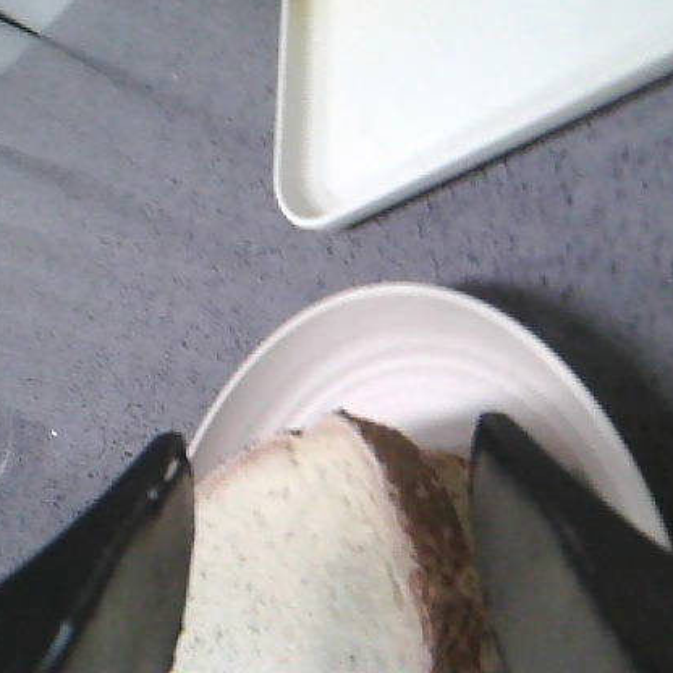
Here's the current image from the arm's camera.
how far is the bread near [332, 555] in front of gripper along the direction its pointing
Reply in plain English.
The bread near [332, 555]: 0.043 m.

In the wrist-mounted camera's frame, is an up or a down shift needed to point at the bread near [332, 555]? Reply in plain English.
Head down to aim at the bread near [332, 555].

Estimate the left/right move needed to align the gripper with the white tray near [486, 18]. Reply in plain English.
I'd say 0.053 m right.

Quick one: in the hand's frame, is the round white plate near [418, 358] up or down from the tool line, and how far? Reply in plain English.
Go 0.038 m down.

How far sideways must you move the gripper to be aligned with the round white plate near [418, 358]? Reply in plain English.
Looks like 0.025 m right.

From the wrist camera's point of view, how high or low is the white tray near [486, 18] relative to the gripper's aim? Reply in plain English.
0.054 m up relative to the gripper axis.

